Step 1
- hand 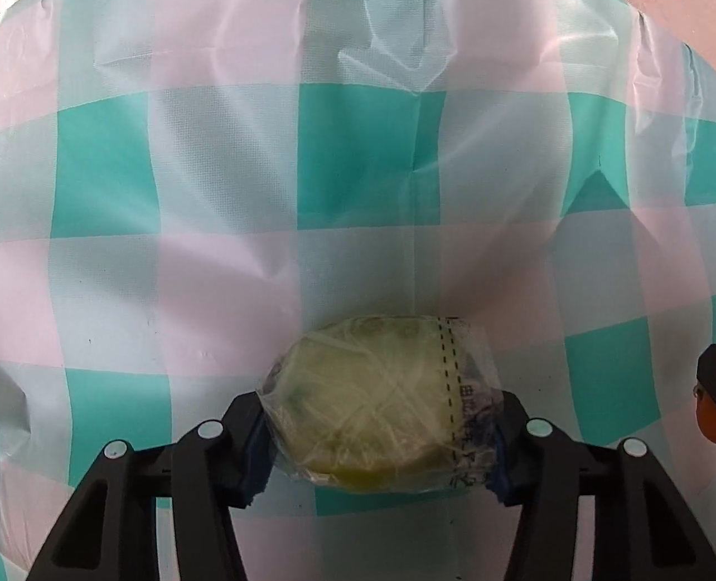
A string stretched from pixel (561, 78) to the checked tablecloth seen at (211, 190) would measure 13 cm.
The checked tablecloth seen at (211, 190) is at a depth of 10 cm.
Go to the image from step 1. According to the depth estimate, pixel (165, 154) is 9 cm from the camera.
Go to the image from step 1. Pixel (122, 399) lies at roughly 11 cm from the camera.
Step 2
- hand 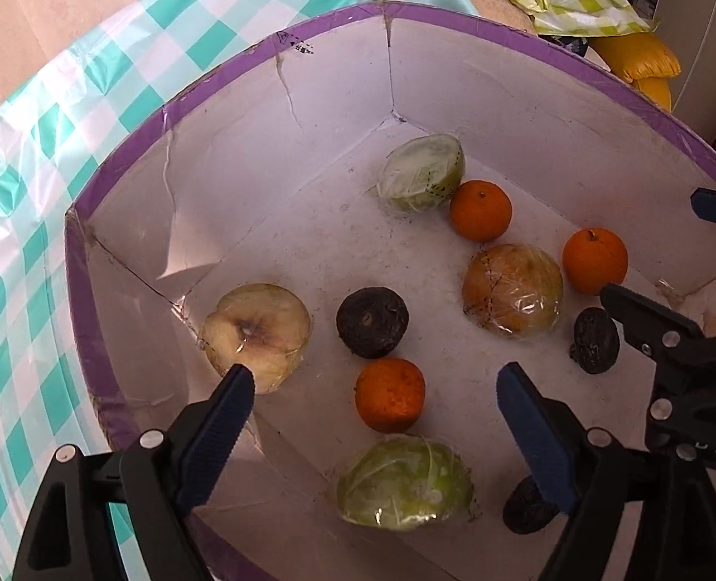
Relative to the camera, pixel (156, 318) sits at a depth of 16 cm.
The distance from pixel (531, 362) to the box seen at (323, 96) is 22 cm.
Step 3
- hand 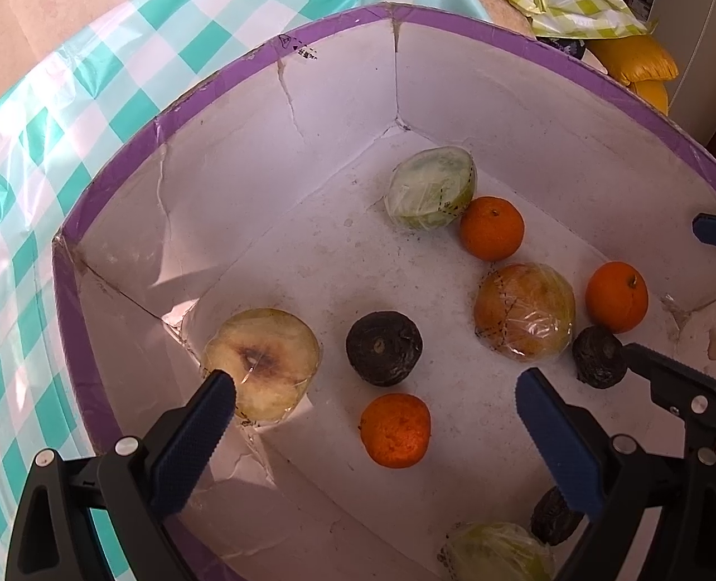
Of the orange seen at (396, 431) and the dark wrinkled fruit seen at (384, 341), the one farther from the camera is the dark wrinkled fruit.
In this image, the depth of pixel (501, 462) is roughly 16 cm.
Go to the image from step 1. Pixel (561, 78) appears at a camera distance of 9 cm.
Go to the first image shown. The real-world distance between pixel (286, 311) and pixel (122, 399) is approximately 8 cm.
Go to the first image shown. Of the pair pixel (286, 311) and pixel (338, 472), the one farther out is pixel (286, 311).
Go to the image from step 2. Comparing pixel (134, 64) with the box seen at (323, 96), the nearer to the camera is the box seen at (323, 96).
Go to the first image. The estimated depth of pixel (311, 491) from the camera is 10 cm.
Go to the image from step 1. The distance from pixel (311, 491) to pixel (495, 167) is 13 cm.
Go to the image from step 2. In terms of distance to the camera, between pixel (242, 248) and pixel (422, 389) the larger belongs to pixel (242, 248).
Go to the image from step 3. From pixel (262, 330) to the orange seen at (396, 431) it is 8 cm.
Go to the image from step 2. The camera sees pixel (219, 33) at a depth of 28 cm.
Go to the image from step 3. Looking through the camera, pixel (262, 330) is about 17 cm away.
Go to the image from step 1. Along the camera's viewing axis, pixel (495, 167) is 11 cm out.
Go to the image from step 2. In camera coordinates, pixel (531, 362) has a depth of 18 cm.
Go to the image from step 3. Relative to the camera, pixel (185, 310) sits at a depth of 21 cm.
